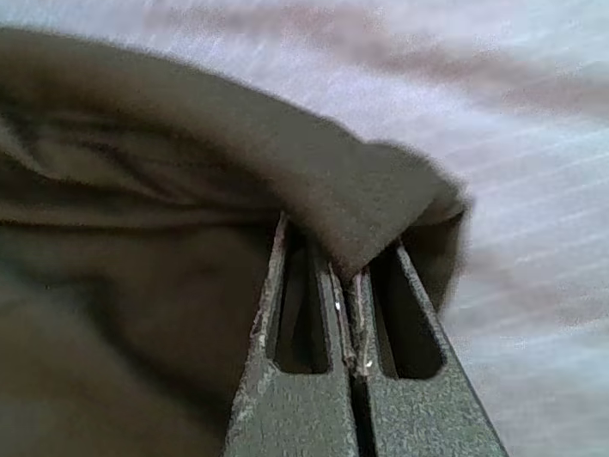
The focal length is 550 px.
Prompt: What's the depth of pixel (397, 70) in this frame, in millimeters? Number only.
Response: 176

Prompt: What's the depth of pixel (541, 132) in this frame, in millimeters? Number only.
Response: 173

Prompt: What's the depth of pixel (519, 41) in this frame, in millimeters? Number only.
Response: 179

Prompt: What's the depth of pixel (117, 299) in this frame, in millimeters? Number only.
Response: 148

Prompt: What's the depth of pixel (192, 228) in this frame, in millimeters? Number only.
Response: 150

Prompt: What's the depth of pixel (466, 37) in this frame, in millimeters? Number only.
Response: 178

